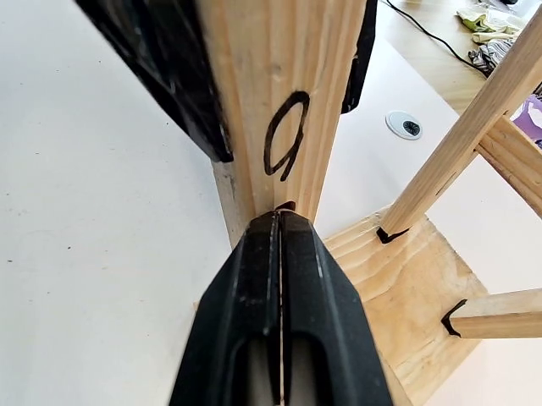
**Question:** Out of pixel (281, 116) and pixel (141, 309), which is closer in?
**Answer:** pixel (281, 116)

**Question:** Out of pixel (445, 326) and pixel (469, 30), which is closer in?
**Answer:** pixel (445, 326)

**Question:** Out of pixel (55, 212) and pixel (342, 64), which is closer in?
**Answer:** pixel (342, 64)

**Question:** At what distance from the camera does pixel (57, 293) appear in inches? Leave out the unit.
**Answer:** 7.1

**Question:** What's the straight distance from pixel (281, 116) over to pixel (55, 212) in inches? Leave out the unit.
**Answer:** 8.8

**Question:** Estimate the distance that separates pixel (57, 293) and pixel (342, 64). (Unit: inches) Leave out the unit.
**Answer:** 9.0

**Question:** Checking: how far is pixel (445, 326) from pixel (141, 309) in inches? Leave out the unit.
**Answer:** 9.8

